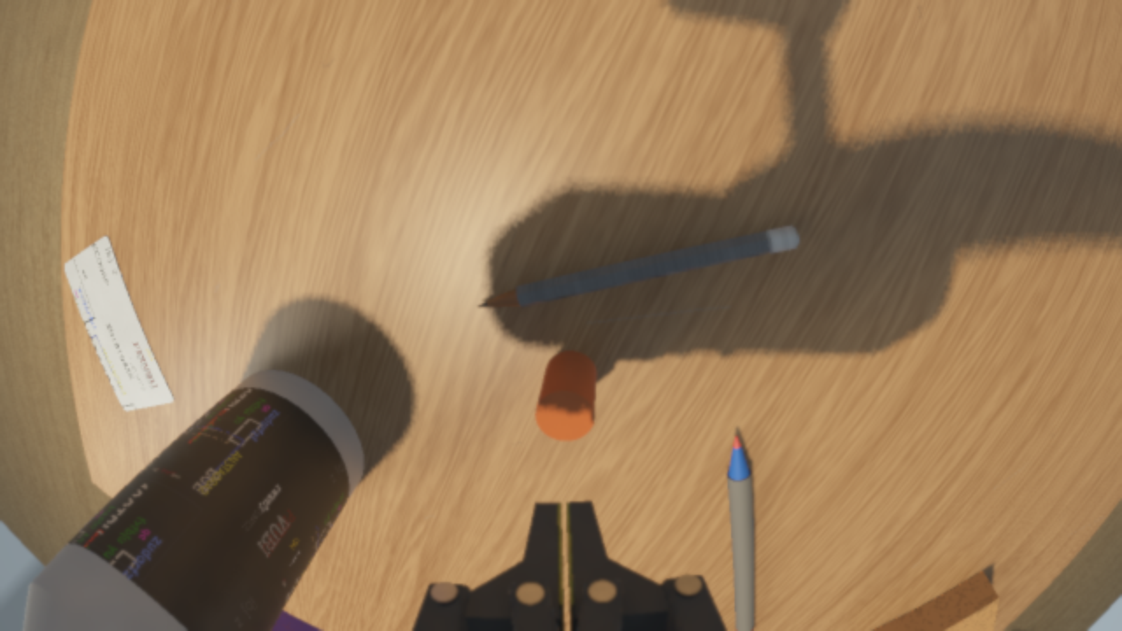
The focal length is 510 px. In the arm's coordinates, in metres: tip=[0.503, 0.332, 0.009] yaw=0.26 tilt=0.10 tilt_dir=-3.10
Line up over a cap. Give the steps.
Cap: pixel (567, 397)
Where the gripper would land: (575, 427)
Error right in the image ~ -0.003 m
Error up in the image ~ 0.010 m
Image right, in the arm's axes = (cos(yaw), sin(yaw)) = (cos(0.26), sin(0.26)) = (0.966, 0.257)
Image up, in the arm's axes = (-sin(yaw), cos(yaw)) = (-0.257, 0.966)
Move = error right * image right + error up * image up = -0.003 * (0.966, 0.257) + 0.010 * (-0.257, 0.966) = (-0.005, 0.009) m
New position = tip + move = (0.503, 0.332) + (-0.005, 0.009) = (0.498, 0.341) m
Distance to move = sqrt((-0.005)**2 + 0.009**2) = 0.010 m
Lined up before moving (within 0.02 m)? 0.010 < 0.02, so yes
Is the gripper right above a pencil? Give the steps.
Pencil: pixel (649, 267)
Where the gripper would land: (575, 427)
Error right in the image ~ 0.021 m
Error up in the image ~ 0.042 m
Image right, in the arm's axes = (cos(yaw), sin(yaw)) = (cos(0.26), sin(0.26)) = (0.966, 0.257)
Image up, in the arm's axes = (-sin(yaw), cos(yaw)) = (-0.257, 0.966)
Move = error right * image right + error up * image up = 0.021 * (0.966, 0.257) + 0.042 * (-0.257, 0.966) = (0.009, 0.046) m
New position = tip + move = (0.503, 0.332) + (0.009, 0.046) = (0.512, 0.378) m
Distance to move = sqrt(0.009**2 + 0.046**2) = 0.047 m
Lined up (within 0.02 m)? 0.047 >= 0.02, so no
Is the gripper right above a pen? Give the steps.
Pen: pixel (742, 537)
Where the gripper would land: (575, 427)
Error right in the image ~ 0.064 m
Error up in the image ~ -0.066 m
Image right, in the arm's axes = (cos(yaw), sin(yaw)) = (cos(0.26), sin(0.26)) = (0.966, 0.257)
Image up, in the arm's axes = (-sin(yaw), cos(yaw)) = (-0.257, 0.966)
Move = error right * image right + error up * image up = 0.064 * (0.966, 0.257) + (-0.066) * (-0.257, 0.966) = (0.079, -0.047) m
New position = tip + move = (0.503, 0.332) + (0.079, -0.047) = (0.582, 0.285) m
Distance to move = sqrt(0.079**2 + (-0.047)**2) = 0.092 m
Lined up (within 0.02 m)? 0.092 >= 0.02, so no
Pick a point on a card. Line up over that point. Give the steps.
Card: pixel (116, 328)
Where the gripper would land: (575, 427)
Error right in the image ~ -0.225 m
Error up in the image ~ 0.016 m
Image right, in the arm's axes = (cos(yaw), sin(yaw)) = (cos(0.26), sin(0.26)) = (0.966, 0.257)
Image up, in the arm's axes = (-sin(yaw), cos(yaw)) = (-0.257, 0.966)
Move = error right * image right + error up * image up = -0.225 * (0.966, 0.257) + 0.016 * (-0.257, 0.966) = (-0.221, -0.042) m
New position = tip + move = (0.503, 0.332) + (-0.221, -0.042) = (0.282, 0.290) m
Distance to move = sqrt((-0.221)**2 + (-0.042)**2) = 0.225 m
Lined up before moving (within 0.02 m)? 0.225 >= 0.02, so no
